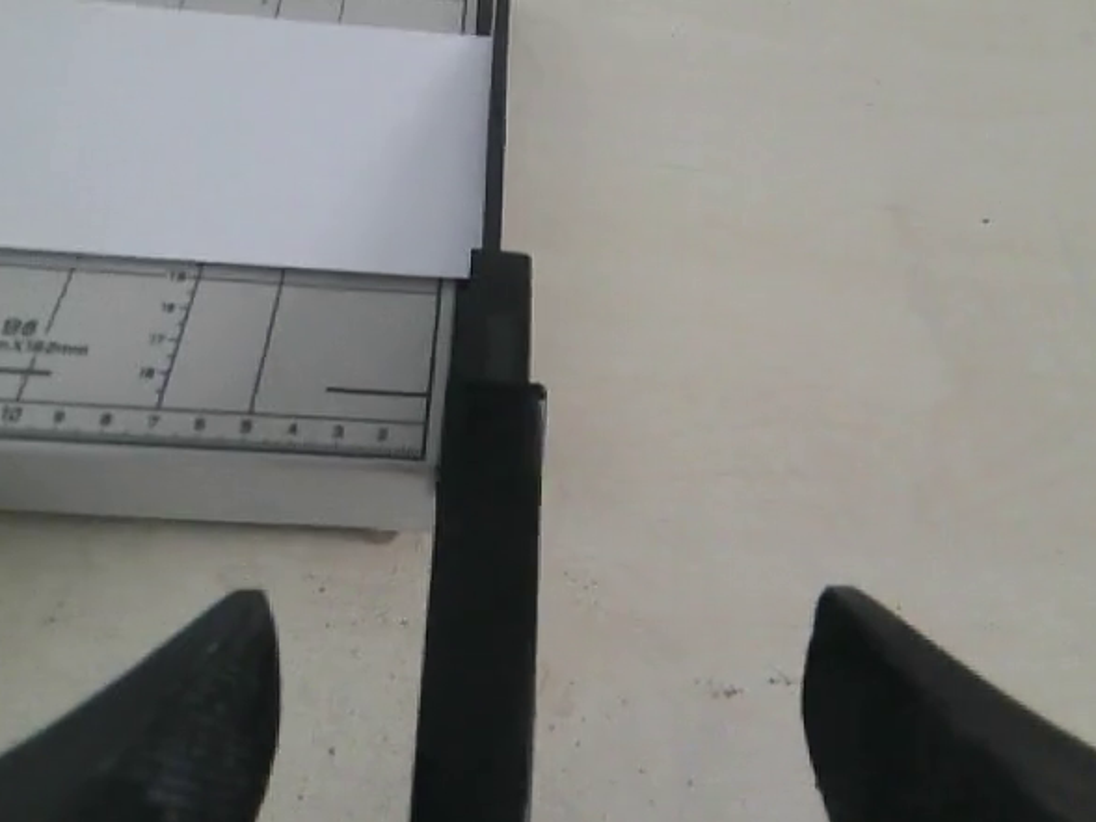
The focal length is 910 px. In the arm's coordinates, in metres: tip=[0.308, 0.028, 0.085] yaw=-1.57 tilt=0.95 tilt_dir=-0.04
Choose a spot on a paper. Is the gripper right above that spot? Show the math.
Paper: at (125, 131)
Where the gripper would land: (534, 700)
Offset right in the image ≈ -0.112 m
Offset up in the image ≈ 0.164 m
Image right, in the arm's axes = (cos(yaw), sin(yaw)) = (cos(-1.57), sin(-1.57)) = (0.001, -1.000)
Image up, in the arm's axes = (-sin(yaw), cos(yaw)) = (1.000, 0.001)
Move = offset right * image right + offset up * image up = -0.112 * (0.001, -1.000) + 0.164 * (1.000, 0.001) = (0.164, 0.112) m
Goal = tip + move = (0.308, 0.028) + (0.164, 0.112) = (0.472, 0.140) m
Distance to move = sqrt(0.164^2 + 0.112^2) = 0.199 m
Lined up (within 0.02 m)? 0.199 >= 0.02, so no
